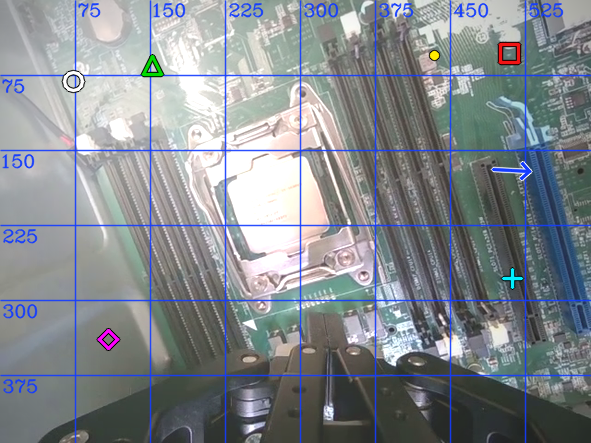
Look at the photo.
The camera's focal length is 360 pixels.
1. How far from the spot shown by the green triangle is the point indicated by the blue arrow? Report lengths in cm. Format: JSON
{"answer_cm": 18.6}
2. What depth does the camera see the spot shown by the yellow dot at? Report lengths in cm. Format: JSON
{"answer_cm": 16.3}
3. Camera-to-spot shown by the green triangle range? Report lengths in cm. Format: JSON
{"answer_cm": 18.2}
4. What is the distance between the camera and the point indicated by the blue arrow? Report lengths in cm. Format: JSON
{"answer_cm": 16.0}
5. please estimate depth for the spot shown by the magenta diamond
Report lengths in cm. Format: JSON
{"answer_cm": 17.8}
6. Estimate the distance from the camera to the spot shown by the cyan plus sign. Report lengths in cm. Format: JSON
{"answer_cm": 16.8}
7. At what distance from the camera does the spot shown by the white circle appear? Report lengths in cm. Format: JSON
{"answer_cm": 19.0}
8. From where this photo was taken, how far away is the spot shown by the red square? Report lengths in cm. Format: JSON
{"answer_cm": 15.9}
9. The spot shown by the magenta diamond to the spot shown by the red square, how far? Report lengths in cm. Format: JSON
{"answer_cm": 23.0}
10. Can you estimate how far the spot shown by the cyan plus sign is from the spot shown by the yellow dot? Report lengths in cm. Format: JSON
{"answer_cm": 10.9}
